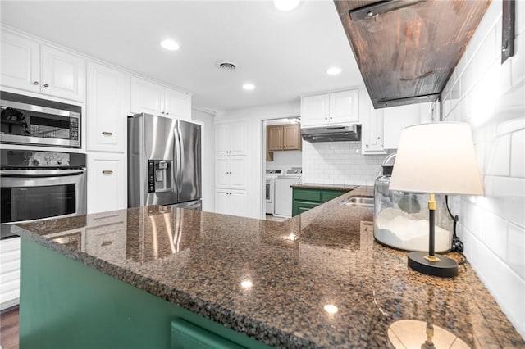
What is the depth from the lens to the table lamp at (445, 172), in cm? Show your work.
Opposite edges: (422, 123), (456, 276)
True size parallel to the image plane ≈ 35.8 cm
Apparent size = √((456 − 422)² + (276 − 123)²) = 157 px
Focal length ≈ 250 px
Distance from the camera = focal length × true size ÷ apparent size = 250 × 35.8 ÷ 157 = 57.0 cm
